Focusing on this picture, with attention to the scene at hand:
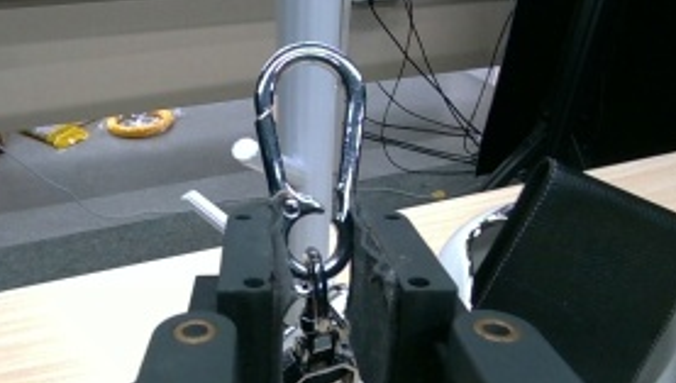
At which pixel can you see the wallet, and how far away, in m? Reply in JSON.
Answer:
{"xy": [594, 272], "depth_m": 0.285}

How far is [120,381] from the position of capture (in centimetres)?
32.8

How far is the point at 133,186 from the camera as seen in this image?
6.098 ft

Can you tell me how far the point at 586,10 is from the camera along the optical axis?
4.492ft

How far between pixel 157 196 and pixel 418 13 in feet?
3.46

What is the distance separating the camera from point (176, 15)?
1387 millimetres

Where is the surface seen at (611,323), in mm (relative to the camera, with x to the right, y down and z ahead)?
(140, 69, 290)

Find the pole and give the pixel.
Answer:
[308,1]

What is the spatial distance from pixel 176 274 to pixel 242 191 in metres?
1.48

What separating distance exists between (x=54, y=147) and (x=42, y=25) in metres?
0.96

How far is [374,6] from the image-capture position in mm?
1610

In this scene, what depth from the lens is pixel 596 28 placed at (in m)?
1.37

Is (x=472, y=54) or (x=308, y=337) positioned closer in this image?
(x=308, y=337)

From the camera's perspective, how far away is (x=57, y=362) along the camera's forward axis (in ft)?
1.10

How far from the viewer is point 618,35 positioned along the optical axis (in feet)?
4.67

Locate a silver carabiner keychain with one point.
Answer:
[311, 150]

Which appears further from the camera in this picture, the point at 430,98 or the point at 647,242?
the point at 430,98

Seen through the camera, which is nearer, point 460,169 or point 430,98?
point 460,169

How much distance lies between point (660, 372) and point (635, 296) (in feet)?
0.14

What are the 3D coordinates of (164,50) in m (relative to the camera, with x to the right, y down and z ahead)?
(-0.477, -0.389, 1.418)
